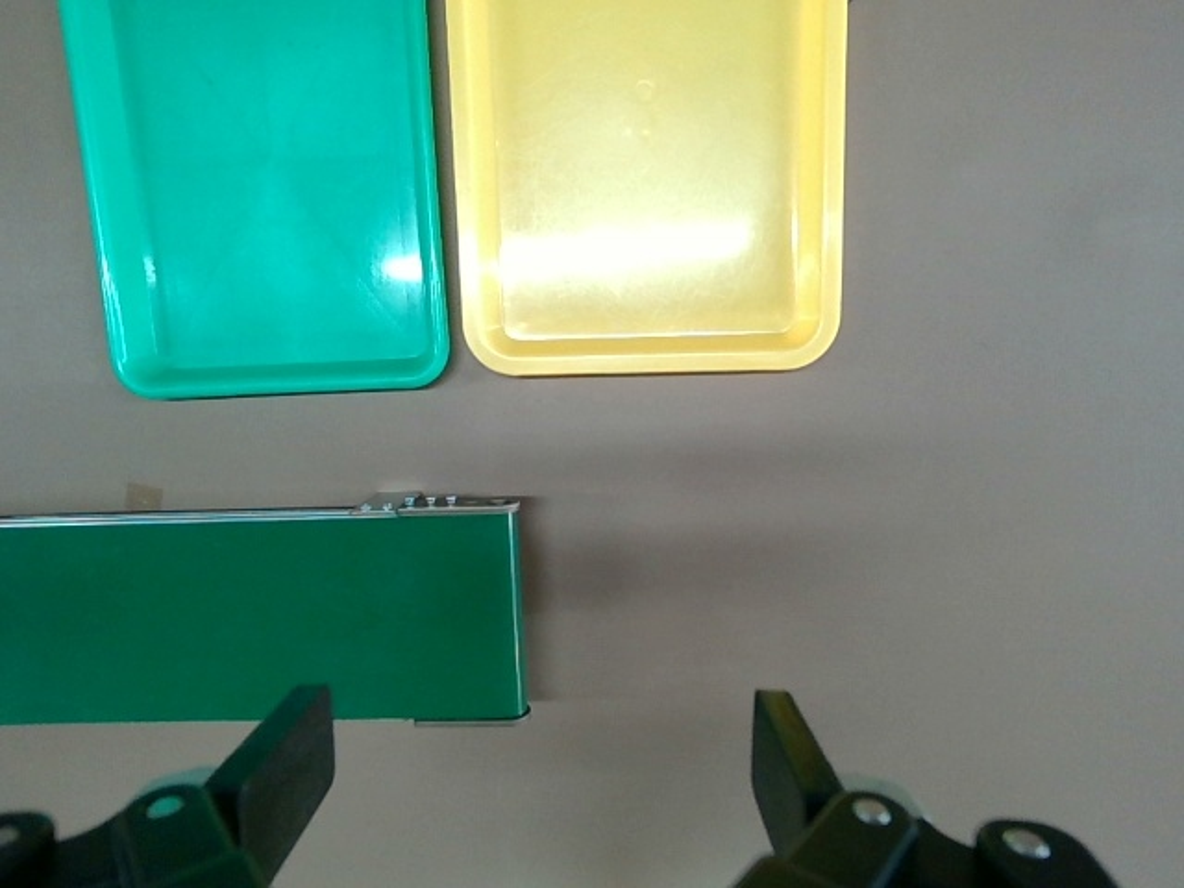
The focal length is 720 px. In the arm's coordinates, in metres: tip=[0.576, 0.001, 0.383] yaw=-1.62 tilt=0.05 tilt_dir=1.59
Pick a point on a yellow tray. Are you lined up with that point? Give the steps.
Yellow tray: at (648, 147)
Spot straight below the gripper: (601, 465)
Gap right in the picture ≈ 0.037 m
Gap up in the picture ≈ 0.230 m
Picture right, in the arm's axes = (cos(yaw), sin(yaw)) = (cos(-1.62), sin(-1.62)) = (-0.049, -0.999)
Picture up, in the arm's axes = (-sin(yaw), cos(yaw)) = (0.999, -0.049)
Move = gap right · picture right + gap up · picture up = 0.037 · (-0.049, -0.999) + 0.230 · (0.999, -0.049) = (0.228, -0.048) m
New position = tip + move = (0.576, 0.001) + (0.228, -0.048) = (0.804, -0.047) m
Distance to move = √(0.228² + (-0.048)²) = 0.233 m
Lined up (within 0.02 m)? 0.233 ≥ 0.02, so no
